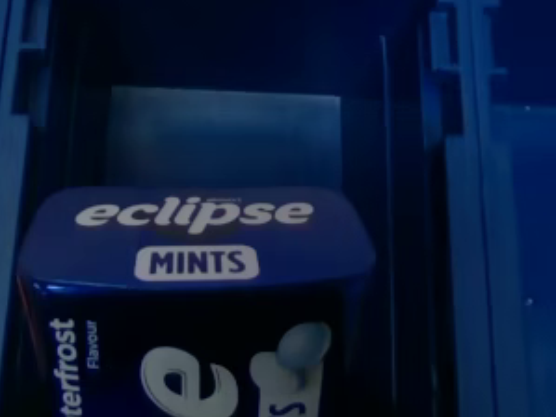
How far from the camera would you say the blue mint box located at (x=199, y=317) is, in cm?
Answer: 6.3 centimetres
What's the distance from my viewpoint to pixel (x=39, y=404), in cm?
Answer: 7.1 centimetres
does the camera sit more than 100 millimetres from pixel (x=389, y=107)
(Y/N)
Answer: Y
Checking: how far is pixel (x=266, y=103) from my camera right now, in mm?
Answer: 209 millimetres
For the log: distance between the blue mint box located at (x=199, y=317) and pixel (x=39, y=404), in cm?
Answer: 2.5 centimetres
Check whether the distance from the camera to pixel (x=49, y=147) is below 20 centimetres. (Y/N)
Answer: Y
